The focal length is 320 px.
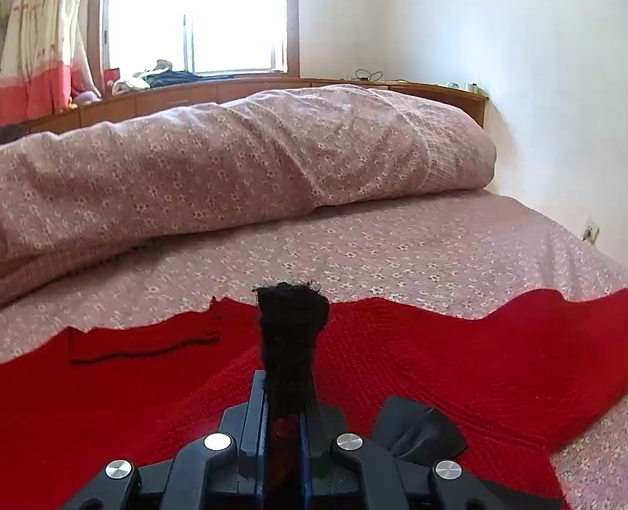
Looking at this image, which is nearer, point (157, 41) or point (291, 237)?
point (291, 237)

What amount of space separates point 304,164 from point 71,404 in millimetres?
358

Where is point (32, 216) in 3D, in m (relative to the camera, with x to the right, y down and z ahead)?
(-0.291, -0.054, 0.239)

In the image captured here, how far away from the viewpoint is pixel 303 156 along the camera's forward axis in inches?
15.54

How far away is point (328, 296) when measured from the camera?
28.4 cm

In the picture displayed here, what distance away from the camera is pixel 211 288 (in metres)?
0.290

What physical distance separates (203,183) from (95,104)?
73.66 inches

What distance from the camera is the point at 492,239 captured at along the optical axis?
40.4cm

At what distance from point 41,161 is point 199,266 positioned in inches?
8.80

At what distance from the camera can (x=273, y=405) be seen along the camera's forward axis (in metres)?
0.093

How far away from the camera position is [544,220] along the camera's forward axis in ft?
1.595

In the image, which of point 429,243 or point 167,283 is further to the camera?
point 429,243

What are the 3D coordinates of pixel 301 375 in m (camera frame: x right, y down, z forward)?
(-0.004, 0.039, 0.099)

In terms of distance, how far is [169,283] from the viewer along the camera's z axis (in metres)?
0.295

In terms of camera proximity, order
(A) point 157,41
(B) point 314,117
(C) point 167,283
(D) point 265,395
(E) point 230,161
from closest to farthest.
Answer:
(D) point 265,395 → (C) point 167,283 → (E) point 230,161 → (B) point 314,117 → (A) point 157,41

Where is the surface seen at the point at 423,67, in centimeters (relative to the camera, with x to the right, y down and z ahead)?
(77.6, -131.9, 186.0)

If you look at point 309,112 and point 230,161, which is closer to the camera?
point 230,161

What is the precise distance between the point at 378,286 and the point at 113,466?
0.269m

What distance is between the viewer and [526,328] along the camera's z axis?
0.680 ft

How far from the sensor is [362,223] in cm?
42.5

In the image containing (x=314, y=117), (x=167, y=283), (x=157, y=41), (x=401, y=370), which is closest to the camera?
(x=401, y=370)

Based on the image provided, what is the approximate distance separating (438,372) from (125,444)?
0.662ft

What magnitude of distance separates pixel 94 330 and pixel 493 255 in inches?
17.41
